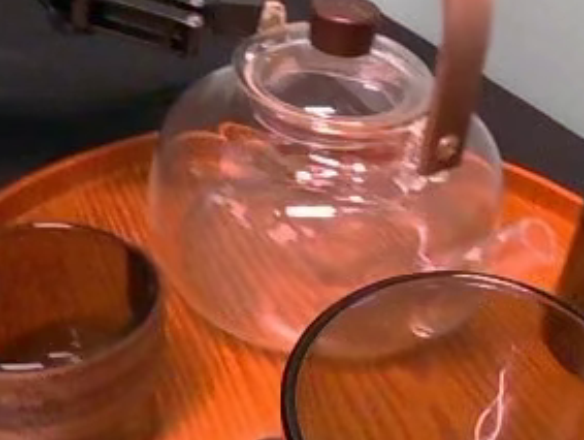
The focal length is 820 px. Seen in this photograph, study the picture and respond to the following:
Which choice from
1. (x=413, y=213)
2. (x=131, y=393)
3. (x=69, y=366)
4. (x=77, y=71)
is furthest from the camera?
(x=77, y=71)

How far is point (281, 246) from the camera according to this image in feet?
0.94

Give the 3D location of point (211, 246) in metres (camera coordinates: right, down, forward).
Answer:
(-0.028, 0.010, 0.297)

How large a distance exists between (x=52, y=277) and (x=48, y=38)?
0.993 feet

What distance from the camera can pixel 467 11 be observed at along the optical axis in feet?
0.78

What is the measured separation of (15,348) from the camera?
0.29m

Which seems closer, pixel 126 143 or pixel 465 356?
pixel 465 356

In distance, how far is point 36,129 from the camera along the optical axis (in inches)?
17.78

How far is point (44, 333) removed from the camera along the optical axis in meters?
0.29

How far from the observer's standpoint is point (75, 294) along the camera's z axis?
288 mm

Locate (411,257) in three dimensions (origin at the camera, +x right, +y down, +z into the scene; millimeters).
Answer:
(42, 13, 283)

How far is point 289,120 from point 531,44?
1.014 feet

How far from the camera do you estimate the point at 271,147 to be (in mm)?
291

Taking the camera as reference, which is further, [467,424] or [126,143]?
[126,143]

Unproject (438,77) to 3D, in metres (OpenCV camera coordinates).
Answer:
(0.045, -0.044, 0.248)

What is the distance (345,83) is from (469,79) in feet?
0.19

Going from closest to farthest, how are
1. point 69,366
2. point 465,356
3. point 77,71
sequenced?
point 465,356
point 69,366
point 77,71

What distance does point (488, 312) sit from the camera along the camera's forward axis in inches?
7.02

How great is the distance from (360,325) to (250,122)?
0.14m

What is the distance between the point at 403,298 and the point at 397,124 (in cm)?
11.6

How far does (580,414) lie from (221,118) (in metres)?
0.18

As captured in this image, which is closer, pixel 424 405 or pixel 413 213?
pixel 424 405

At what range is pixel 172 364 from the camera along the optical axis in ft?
1.02
